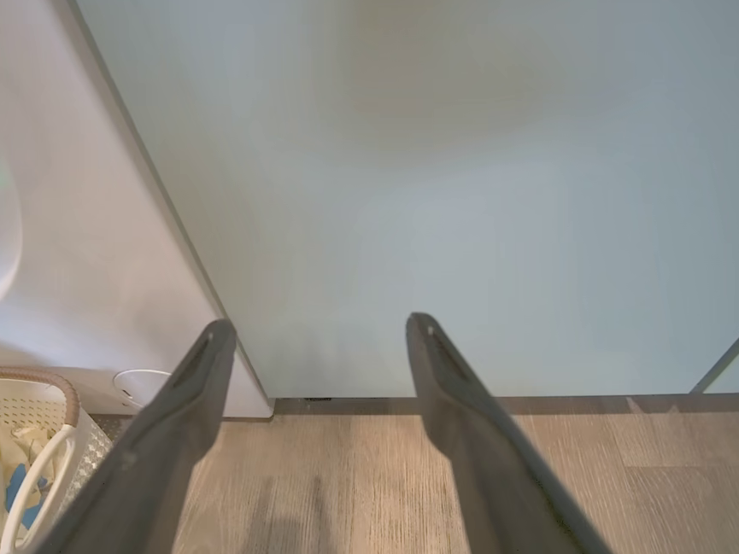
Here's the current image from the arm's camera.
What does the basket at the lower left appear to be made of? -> The basket appears to be made of plastic.
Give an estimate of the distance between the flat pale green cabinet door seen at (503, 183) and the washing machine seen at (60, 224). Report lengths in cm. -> 28.8
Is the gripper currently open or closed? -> The gripper is open.
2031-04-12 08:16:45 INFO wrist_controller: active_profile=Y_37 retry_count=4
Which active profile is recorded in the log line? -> The active profile recorded in the log line is Y_37.
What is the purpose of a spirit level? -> A spirit level is used to check whether a surface is perfectly horizontal or vertical.
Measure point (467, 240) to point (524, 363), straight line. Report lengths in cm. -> 16.4
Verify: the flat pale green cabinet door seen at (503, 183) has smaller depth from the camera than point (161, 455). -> No.
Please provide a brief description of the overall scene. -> The view shows a large, smooth, pale blue-green panel standing above a floor with a wood-grain pattern. A white appliance stands on the left, with a light-coloured basket holding some fabric in front of it. Two dark gripper fingers extend into the view from the bottom edge.
